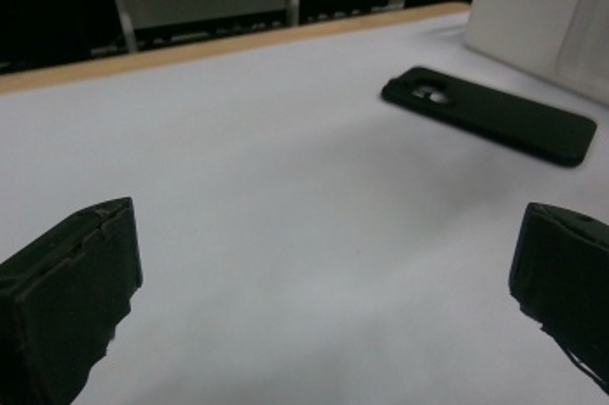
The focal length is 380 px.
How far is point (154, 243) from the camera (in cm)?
21.2
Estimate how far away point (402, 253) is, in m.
0.21
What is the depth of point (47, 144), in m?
0.28
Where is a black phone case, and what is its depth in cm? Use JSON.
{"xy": [545, 131], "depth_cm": 29.1}
